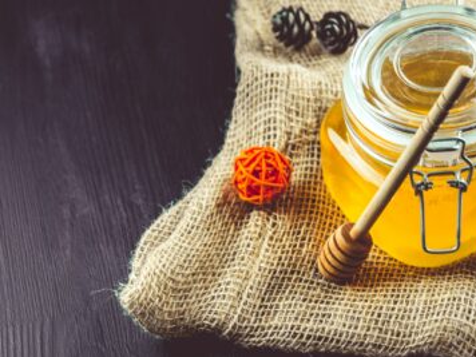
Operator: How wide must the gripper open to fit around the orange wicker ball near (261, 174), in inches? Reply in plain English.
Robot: The true width of the orange wicker ball near (261, 174) is 1.3 in.
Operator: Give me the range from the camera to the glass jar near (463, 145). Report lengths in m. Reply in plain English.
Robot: In this image, the depth of the glass jar near (463, 145) is roughly 0.788 m.
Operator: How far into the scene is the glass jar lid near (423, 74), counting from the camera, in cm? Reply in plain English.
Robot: Relative to the camera, the glass jar lid near (423, 74) sits at a depth of 82.7 cm.
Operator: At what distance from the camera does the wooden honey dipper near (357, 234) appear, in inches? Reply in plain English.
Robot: The wooden honey dipper near (357, 234) sits 32.2 in from the camera.
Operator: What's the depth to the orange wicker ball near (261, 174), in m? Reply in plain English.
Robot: Along the camera's viewing axis, the orange wicker ball near (261, 174) is 0.868 m out.
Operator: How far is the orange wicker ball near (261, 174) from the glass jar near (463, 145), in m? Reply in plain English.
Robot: The straight-line distance between the orange wicker ball near (261, 174) and the glass jar near (463, 145) is 0.131 m.
